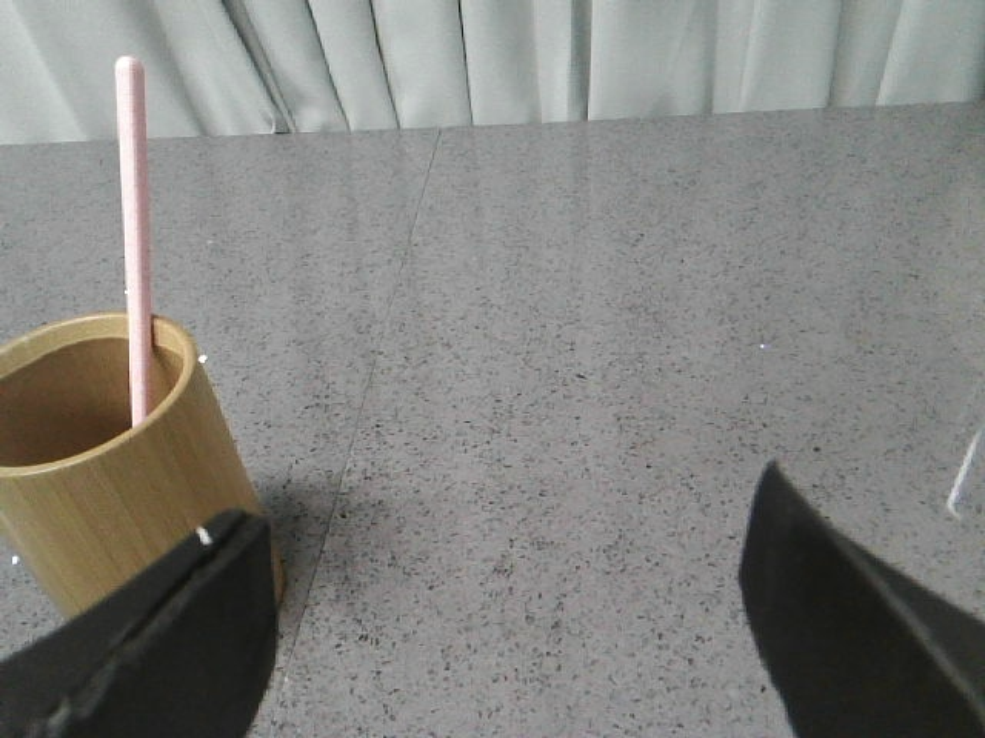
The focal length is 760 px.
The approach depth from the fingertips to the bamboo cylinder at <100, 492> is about 10cm.
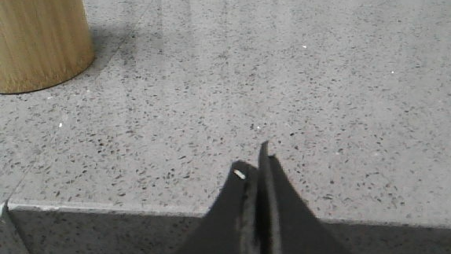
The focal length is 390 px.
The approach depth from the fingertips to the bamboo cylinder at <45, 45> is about 14cm.
